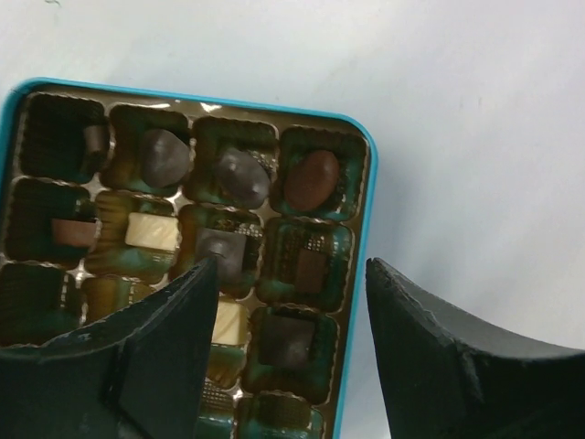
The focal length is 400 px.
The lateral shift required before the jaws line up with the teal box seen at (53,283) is 12.7 cm left.
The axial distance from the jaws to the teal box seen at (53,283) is 2.4 cm.
